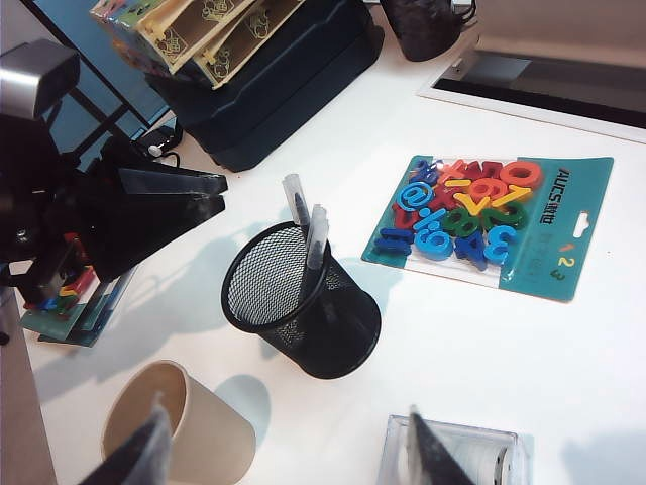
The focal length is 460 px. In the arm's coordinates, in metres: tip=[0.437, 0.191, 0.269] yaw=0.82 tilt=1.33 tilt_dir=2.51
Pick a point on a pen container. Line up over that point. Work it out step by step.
Pen container: at (317, 317)
Spot straight below the gripper: below the picture
Offset right in the picture ≈ -0.074 m
Offset up in the picture ≈ 0.135 m
Picture right, in the arm's axes = (cos(yaw), sin(yaw)) = (cos(0.82), sin(0.82)) = (0.682, 0.731)
Picture up, in the arm's axes = (-sin(yaw), cos(yaw)) = (-0.731, 0.682)
Move = offset right × picture right + offset up × picture up = -0.074 × (0.682, 0.731) + 0.135 × (-0.731, 0.682) = (-0.149, 0.038) m
Goal = tip + move = (0.437, 0.191) + (-0.149, 0.038) = (0.288, 0.229) m
Length of the move = √((-0.149)² + 0.038²) = 0.154 m
Lined up to begin with (within 0.02 m)? 0.154 ≥ 0.02, so no
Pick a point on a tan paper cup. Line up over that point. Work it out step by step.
Tan paper cup: at (214, 440)
Spot straight below the gripper: below the picture
Offset right in the picture ≈ -0.164 m
Offset up in the picture ≈ 0.076 m
Picture right, in the arm's axes = (cos(yaw), sin(yaw)) = (cos(0.82), sin(0.82)) = (0.682, 0.731)
Picture up, in the arm's axes = (-sin(yaw), cos(yaw)) = (-0.731, 0.682)
Move = offset right × picture right + offset up × picture up = -0.164 × (0.682, 0.731) + 0.076 × (-0.731, 0.682) = (-0.167, -0.068) m
Goal = tip + move = (0.437, 0.191) + (-0.167, -0.068) = (0.270, 0.123) m
Length of the move = √((-0.167)² + (-0.068)²) = 0.180 m
Lined up to begin with (within 0.02 m)? 0.180 ≥ 0.02, so no
